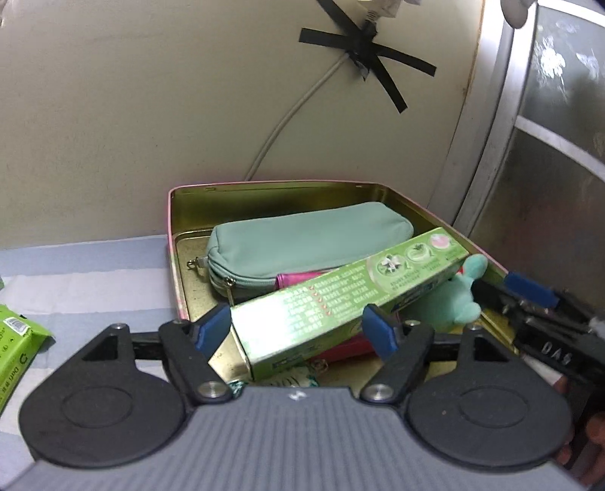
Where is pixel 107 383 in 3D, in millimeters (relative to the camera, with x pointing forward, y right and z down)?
(53, -48, 35)

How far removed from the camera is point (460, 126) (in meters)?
0.42

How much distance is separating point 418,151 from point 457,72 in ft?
0.55

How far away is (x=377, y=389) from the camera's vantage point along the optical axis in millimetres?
61

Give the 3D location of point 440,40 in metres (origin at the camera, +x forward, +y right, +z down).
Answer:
(0.307, 0.222, -0.316)

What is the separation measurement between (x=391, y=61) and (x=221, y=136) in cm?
24.7

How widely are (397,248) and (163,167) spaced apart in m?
0.25

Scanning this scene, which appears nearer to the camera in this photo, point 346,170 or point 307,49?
point 307,49

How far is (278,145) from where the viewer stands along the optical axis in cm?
32.0

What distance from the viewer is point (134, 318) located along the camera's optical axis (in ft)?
0.66

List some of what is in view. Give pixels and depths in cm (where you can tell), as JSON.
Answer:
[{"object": "green packet", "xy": [19, 340]}, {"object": "open tin", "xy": [264, 192], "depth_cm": 32.6}, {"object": "teal zip pouch", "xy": [302, 238], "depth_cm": 27.5}, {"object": "metal-framed glass door", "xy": [494, 133]}, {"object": "long green carton", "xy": [340, 298], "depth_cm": 17.1}, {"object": "striped cloth", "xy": [76, 283], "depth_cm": 21.2}]

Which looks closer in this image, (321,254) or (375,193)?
(321,254)

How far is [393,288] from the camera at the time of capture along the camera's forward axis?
0.18 m

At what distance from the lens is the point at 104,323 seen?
7.37 inches

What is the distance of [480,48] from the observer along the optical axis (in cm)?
32.6

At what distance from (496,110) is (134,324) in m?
0.61

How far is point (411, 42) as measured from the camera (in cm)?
29.6

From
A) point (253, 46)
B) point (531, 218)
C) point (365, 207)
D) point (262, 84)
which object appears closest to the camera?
point (253, 46)
